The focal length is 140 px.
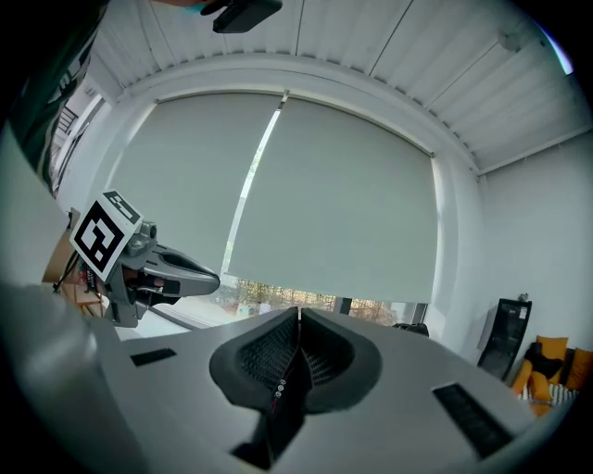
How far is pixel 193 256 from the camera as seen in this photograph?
2.775 feet

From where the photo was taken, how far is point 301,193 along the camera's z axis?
98.2 cm

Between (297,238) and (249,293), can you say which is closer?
(297,238)

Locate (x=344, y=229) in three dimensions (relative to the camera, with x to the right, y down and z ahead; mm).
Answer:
(322, -62, 998)

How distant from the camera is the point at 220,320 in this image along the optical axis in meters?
1.039

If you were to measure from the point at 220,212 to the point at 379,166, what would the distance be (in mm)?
1402

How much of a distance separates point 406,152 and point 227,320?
8.260 feet

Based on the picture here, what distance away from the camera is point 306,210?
973 millimetres

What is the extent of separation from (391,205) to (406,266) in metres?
0.556

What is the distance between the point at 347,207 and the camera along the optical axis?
1.021 m

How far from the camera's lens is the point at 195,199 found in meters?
0.887

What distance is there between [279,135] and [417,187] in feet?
4.764

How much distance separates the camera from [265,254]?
2.972 ft

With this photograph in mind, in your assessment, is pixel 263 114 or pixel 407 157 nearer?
pixel 263 114

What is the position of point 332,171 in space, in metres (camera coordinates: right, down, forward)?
(0.254, -0.522, 1.035)

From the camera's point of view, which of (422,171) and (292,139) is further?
(422,171)

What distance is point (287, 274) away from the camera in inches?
35.83
